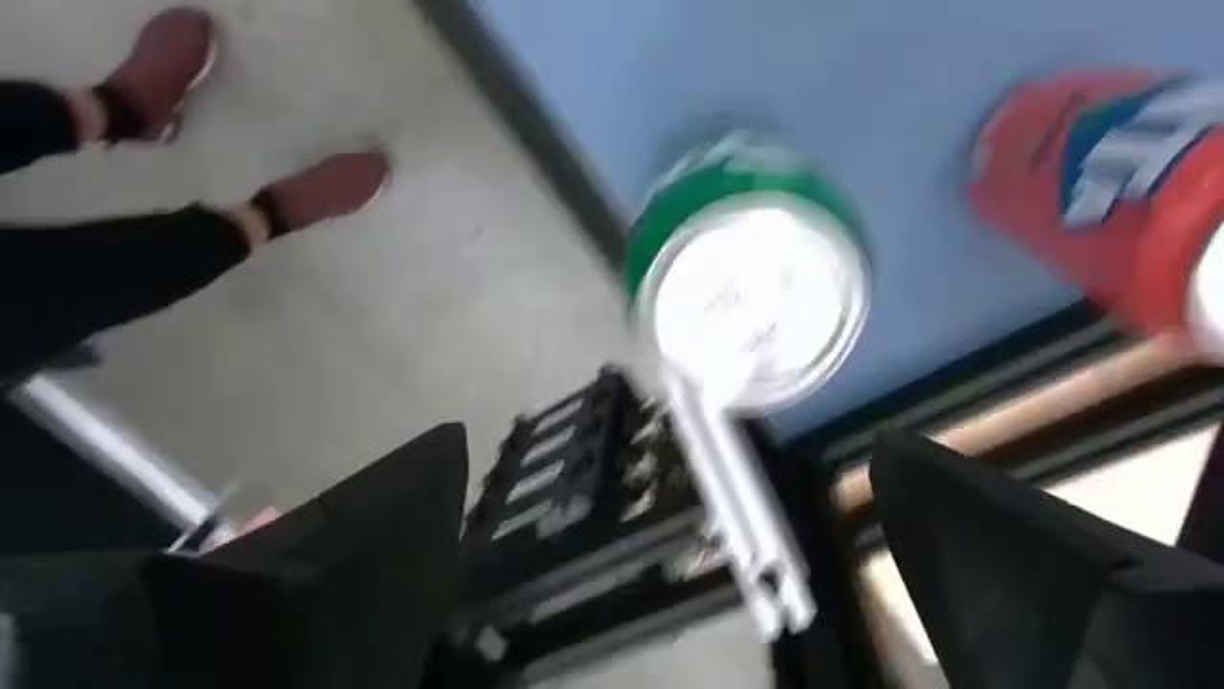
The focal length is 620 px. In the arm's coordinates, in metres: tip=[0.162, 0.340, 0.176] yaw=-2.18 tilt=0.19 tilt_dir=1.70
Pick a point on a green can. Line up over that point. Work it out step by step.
Green can: pixel (750, 266)
Spot straight below the gripper: (696, 310)
Gap right in the image ≈ 0.012 m
Gap up in the image ≈ 0.014 m
Image right, in the arm's axes = (cos(yaw), sin(yaw)) = (cos(-2.18), sin(-2.18)) = (-0.572, -0.820)
Image up, in the arm's axes = (-sin(yaw), cos(yaw)) = (0.820, -0.572)
Move = gap right · image right + gap up · image up = 0.012 · (-0.572, -0.820) + 0.014 · (0.820, -0.572) = (0.005, -0.018) m
New position = tip + move = (0.162, 0.340) + (0.005, -0.018) = (0.167, 0.322) m
Length of the move = √(0.005² + (-0.018)²) = 0.019 m
Lined up already (within 0.02 m)? 0.019 < 0.02, so yes
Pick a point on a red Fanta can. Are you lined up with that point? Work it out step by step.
Red Fanta can: pixel (1098, 154)
Spot straight below the gripper: (696, 310)
Gap right in the image ≈ 0.106 m
Gap up in the image ≈ 0.036 m
Image right, in the arm's axes = (cos(yaw), sin(yaw)) = (cos(-2.18), sin(-2.18)) = (-0.572, -0.820)
Image up, in the arm's axes = (-sin(yaw), cos(yaw)) = (0.820, -0.572)
Move = gap right · image right + gap up · image up = 0.106 · (-0.572, -0.820) + 0.036 · (0.820, -0.572) = (-0.031, -0.108) m
New position = tip + move = (0.162, 0.340) + (-0.031, -0.108) = (0.131, 0.232) m
Length of the move = √((-0.031)² + (-0.108)²) = 0.112 m
Lined up (within 0.02 m)? 0.112 ≥ 0.02, so no
